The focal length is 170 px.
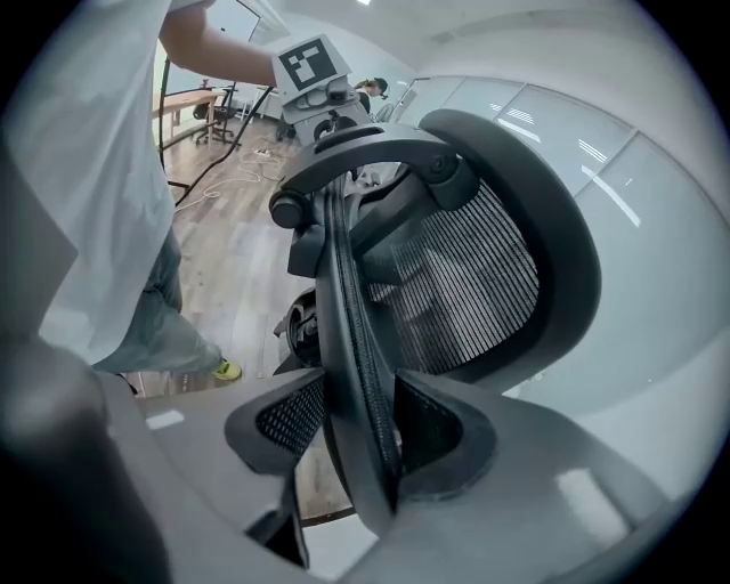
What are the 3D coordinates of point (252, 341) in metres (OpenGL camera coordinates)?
(-0.631, -0.303, -0.864)

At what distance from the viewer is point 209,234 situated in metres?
0.990

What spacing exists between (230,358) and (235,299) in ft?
1.179

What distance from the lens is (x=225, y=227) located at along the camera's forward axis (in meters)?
1.104

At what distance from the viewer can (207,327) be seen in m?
0.753

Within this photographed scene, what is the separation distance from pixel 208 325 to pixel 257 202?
1218 mm

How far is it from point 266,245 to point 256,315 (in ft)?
1.896

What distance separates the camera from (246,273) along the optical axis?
104.2 cm

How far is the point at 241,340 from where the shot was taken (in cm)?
83.3

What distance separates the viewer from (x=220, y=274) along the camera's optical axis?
0.935 meters

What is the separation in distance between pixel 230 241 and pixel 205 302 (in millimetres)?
525

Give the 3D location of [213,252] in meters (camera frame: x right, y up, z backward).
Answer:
(-1.035, 0.248, -0.963)

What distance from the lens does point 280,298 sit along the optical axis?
3.551 feet

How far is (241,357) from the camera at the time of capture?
788 mm

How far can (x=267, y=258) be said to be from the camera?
117.8 centimetres

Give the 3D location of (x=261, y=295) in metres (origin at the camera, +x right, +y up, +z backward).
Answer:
(-0.658, -0.049, -1.025)
